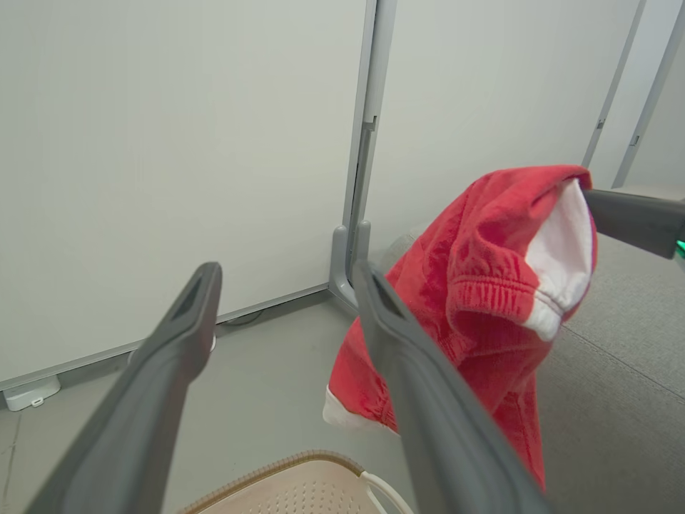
### Less than 7cm from the camera: is that where the hanging garment at (482, 285) is? Answer in JSON.
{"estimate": false}

### is the camera less than 20cm away from the spot at pixel (655, 440)
Answer in JSON.
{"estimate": false}

### Figure out whether the spot at pixel (120, 121) or the spot at pixel (632, 51) is nearer the camera. Answer in JSON.
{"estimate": "spot at pixel (120, 121)"}

### Quick one: the spot at pixel (296, 148) nearer the lens than the spot at pixel (36, 264)? Answer in JSON.
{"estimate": false}

### camera distance: the spot at pixel (251, 272) less than the spot at pixel (320, 476)? Answer in JSON.
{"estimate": false}

